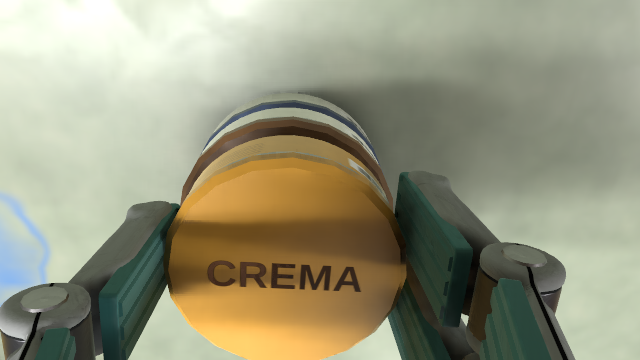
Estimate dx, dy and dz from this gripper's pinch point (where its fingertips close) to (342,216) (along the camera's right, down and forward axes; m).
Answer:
(0.014, -0.013, -0.011)

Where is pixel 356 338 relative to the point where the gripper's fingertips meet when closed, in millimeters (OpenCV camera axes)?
(19, 21, 4)

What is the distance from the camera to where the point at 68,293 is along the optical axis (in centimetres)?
9.2

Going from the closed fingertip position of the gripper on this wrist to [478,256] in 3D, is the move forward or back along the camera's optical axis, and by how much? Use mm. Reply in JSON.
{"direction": "back", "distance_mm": 29}

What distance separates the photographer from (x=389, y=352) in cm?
24.6

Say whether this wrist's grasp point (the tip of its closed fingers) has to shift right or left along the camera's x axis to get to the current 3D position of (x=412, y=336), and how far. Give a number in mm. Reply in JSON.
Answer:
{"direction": "right", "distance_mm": 31}

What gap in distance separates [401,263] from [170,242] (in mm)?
57

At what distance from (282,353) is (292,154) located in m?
0.056

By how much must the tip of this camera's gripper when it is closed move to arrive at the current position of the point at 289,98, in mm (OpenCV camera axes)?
(-2, -52, 53)

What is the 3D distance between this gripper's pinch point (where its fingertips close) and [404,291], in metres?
0.032

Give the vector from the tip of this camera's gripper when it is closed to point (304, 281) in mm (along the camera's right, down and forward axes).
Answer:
(5, 4, -4)

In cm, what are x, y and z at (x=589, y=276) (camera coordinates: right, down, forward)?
(12.7, 4.6, 23.2)

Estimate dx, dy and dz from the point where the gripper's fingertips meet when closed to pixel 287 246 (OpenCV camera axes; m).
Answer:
(0.001, -0.006, -0.008)

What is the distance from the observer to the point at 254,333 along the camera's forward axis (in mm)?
131

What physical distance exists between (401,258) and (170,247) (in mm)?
57

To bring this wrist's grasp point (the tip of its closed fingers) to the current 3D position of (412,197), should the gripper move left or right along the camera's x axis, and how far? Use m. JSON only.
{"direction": "right", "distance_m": 0.032}

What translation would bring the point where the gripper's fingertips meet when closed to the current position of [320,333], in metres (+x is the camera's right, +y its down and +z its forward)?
(0.009, 0.019, 0.003)

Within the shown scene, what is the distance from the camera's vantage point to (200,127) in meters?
0.197

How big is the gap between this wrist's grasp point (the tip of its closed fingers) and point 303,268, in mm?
8

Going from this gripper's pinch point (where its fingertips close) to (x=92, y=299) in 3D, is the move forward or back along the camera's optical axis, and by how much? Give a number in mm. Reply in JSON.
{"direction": "back", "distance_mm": 29}
